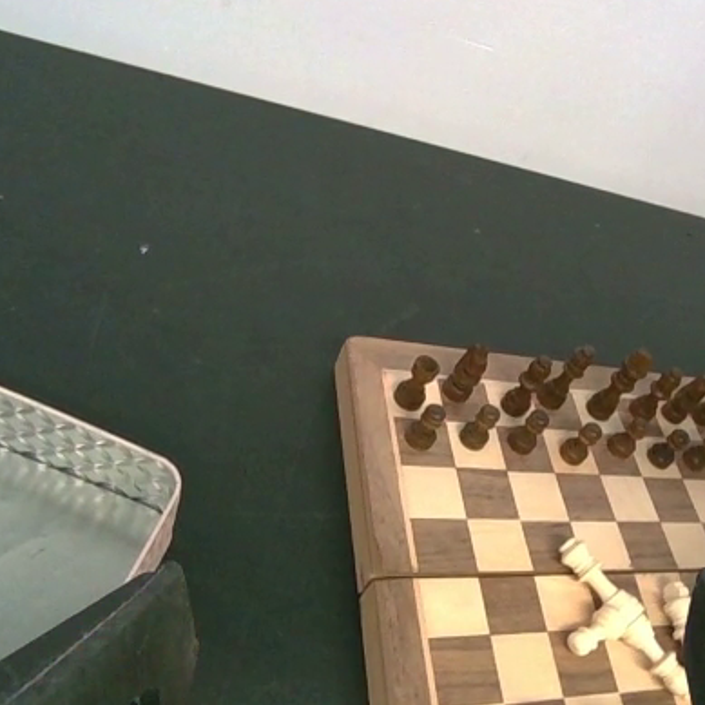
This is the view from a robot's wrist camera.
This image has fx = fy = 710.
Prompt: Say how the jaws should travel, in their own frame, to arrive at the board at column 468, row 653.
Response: Right by 1.0 cm, then down by 17.7 cm, then forward by 15.6 cm.

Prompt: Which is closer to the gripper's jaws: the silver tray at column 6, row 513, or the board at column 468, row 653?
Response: The board.

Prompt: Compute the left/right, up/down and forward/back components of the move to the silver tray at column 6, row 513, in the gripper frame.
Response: Left by 18.7 cm, then down by 11.3 cm, then forward by 16.8 cm.

